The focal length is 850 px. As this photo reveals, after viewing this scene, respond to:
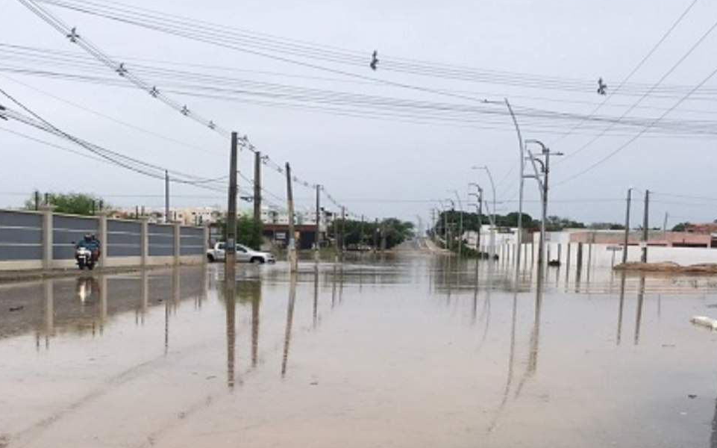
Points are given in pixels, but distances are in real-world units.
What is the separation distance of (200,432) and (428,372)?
13.3ft

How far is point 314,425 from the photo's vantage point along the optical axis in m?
7.61

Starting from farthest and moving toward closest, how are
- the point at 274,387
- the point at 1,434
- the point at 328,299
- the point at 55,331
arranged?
the point at 328,299 → the point at 55,331 → the point at 274,387 → the point at 1,434

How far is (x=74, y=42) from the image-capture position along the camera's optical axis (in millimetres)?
25028

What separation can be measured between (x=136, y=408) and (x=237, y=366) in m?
2.69

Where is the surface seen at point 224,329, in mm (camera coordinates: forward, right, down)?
(15047, -2388, 1877)

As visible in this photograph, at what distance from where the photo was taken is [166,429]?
734 centimetres

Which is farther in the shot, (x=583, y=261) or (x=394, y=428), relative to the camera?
(x=583, y=261)

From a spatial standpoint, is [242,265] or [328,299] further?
[242,265]

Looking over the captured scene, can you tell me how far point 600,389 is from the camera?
31.8 ft

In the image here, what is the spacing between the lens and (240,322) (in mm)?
16244

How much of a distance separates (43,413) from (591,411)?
5251 millimetres

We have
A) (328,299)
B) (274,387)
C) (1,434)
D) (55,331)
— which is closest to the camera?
(1,434)

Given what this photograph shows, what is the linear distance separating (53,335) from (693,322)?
41.3ft

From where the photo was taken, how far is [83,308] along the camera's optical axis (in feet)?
61.2

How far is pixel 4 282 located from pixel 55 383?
68.9ft

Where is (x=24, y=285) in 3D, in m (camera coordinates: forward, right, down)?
(27.10, -10.74, 1.98)

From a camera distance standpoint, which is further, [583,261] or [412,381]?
[583,261]

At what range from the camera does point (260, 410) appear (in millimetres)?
8210

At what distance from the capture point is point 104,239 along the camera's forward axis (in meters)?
41.9

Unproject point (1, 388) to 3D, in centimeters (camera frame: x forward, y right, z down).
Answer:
(898, -380, 175)

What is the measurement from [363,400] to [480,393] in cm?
137

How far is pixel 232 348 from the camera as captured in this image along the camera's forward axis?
1254cm
